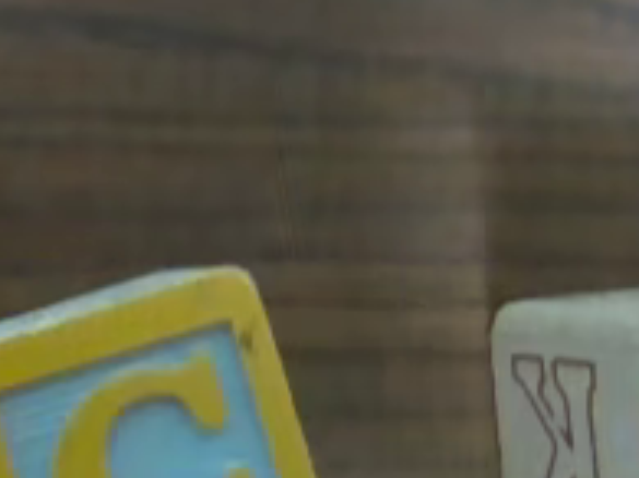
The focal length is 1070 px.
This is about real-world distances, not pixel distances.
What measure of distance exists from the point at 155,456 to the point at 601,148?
0.254 feet

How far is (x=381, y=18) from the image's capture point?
0.444 ft

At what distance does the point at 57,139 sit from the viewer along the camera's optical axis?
0.397ft

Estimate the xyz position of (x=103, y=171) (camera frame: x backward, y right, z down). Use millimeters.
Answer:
(-123, -25, -8)

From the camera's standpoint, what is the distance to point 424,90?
0.449 feet

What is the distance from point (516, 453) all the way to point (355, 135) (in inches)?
1.65

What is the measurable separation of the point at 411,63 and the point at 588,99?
0.02 metres

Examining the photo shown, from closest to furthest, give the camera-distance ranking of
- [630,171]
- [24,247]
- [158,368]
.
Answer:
[158,368], [24,247], [630,171]

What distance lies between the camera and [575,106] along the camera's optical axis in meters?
0.14

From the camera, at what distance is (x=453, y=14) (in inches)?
5.46

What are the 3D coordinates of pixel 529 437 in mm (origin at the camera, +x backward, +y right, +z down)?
(-130, 23, 23)

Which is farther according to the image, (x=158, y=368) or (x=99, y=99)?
(x=99, y=99)

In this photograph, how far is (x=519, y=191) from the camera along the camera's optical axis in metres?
0.14

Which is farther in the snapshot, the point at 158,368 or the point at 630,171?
the point at 630,171

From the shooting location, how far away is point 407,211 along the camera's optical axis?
0.14m

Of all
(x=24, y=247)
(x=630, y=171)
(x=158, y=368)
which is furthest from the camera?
(x=630, y=171)

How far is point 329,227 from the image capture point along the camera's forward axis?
0.13 m

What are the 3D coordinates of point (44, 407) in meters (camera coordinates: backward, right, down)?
(-0.089, -0.023, 0.014)

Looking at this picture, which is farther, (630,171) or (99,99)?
(630,171)

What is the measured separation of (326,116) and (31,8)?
0.124 ft

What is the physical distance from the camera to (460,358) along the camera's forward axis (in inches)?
5.37

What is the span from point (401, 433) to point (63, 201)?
4.9 cm

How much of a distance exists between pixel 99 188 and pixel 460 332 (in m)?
0.05
